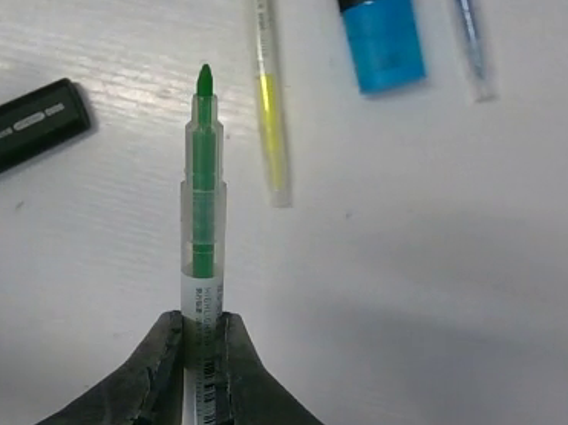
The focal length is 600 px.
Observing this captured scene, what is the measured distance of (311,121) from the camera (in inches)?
9.91

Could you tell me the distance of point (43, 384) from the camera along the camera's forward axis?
0.266m

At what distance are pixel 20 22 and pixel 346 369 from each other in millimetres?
206

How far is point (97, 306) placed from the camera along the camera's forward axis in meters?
0.262

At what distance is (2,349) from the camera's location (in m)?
0.266

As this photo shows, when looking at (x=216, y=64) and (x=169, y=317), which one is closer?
(x=169, y=317)

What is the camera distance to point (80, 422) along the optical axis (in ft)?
0.254

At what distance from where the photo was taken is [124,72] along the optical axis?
255 mm

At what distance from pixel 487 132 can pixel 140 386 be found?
196 mm

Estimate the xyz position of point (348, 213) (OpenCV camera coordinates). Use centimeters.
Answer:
(2.6, 0.1, 25.3)

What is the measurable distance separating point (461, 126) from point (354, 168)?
0.147 ft

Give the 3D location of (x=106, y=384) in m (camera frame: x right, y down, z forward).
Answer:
(-0.029, 0.028, 0.094)

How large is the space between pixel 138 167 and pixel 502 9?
0.519 feet

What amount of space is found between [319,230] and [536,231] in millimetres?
86

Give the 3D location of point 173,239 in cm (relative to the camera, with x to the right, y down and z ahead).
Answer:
(-4.8, 1.2, 25.8)

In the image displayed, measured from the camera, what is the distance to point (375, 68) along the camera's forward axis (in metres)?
0.236

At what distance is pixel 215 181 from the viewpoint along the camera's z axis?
0.423 feet

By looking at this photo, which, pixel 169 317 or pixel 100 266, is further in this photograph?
pixel 100 266

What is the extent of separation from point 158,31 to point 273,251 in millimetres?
104

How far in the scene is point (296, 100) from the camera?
0.251 m

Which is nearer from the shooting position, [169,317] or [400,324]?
[169,317]
